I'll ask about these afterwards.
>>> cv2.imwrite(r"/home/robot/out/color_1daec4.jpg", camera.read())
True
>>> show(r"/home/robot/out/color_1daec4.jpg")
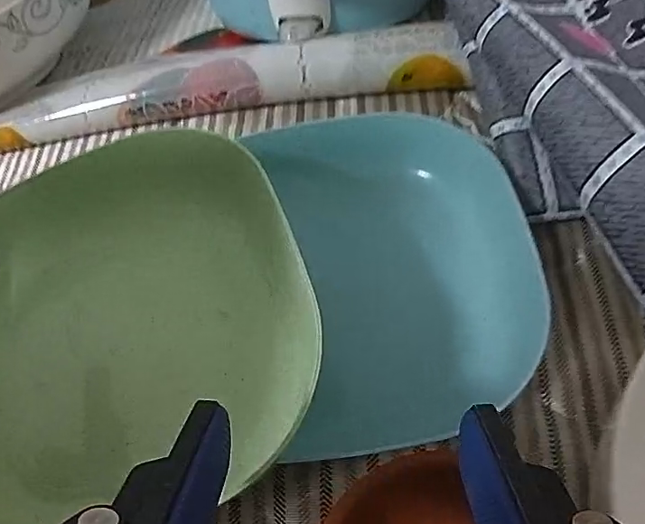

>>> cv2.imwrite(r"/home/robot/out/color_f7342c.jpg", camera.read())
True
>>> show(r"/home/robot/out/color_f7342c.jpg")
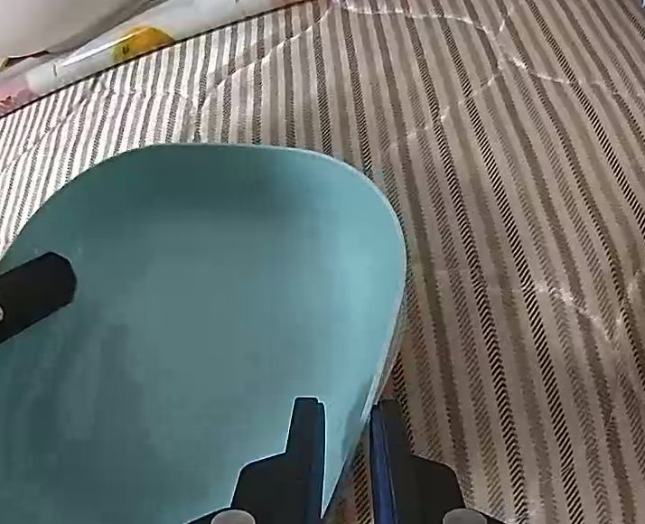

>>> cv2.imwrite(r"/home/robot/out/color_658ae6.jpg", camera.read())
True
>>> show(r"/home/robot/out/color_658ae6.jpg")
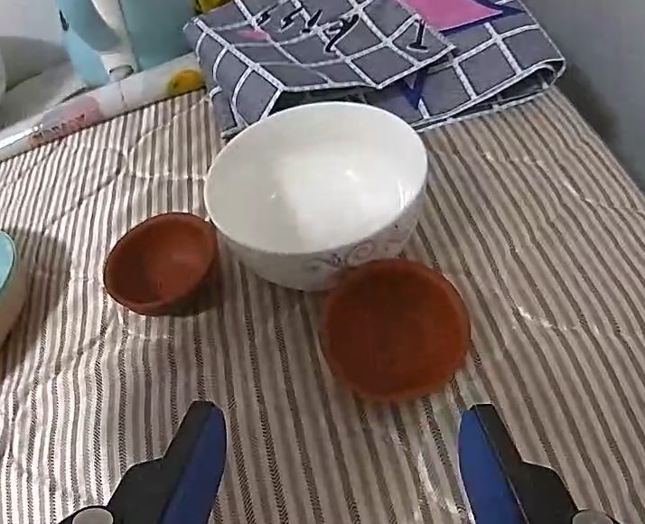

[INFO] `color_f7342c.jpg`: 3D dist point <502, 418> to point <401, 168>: 10.4 centimetres
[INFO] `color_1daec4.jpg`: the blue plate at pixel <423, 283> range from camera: 20.8 centimetres
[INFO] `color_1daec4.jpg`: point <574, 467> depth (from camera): 16.7 centimetres
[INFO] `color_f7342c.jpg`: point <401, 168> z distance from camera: 21.6 centimetres
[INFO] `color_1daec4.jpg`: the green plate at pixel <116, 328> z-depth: 18.4 centimetres
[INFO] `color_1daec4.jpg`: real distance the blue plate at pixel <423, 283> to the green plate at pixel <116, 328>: 11.4 centimetres
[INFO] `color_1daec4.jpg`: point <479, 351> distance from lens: 18.2 centimetres
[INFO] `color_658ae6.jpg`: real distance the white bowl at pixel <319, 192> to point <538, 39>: 21.2 centimetres
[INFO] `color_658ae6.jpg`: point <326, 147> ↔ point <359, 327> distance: 12.4 centimetres
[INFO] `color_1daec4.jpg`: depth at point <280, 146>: 23.8 centimetres
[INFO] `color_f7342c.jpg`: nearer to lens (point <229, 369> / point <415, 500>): point <415, 500>
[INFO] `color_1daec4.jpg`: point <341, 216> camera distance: 23.0 centimetres
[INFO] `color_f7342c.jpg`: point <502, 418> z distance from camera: 16.1 centimetres
